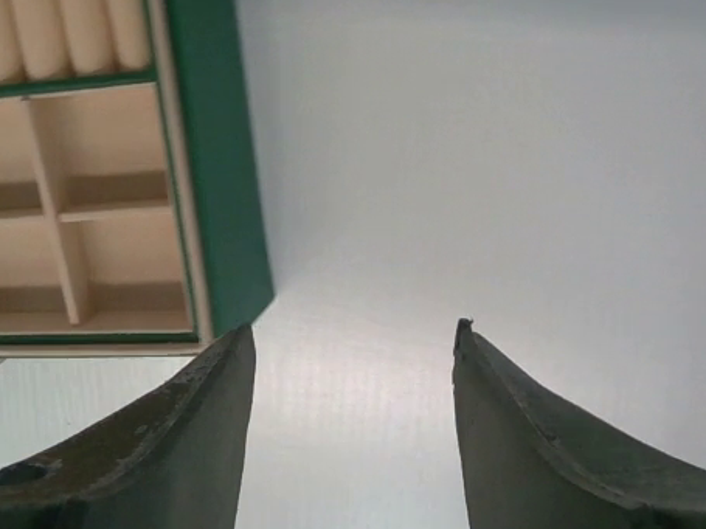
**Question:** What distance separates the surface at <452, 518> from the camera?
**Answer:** Roughly 29.8 cm

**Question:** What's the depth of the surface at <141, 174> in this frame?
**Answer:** Roughly 22.7 cm

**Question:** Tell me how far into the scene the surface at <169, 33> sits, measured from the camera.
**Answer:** Roughly 20.0 cm

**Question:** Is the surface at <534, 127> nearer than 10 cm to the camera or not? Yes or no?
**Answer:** No

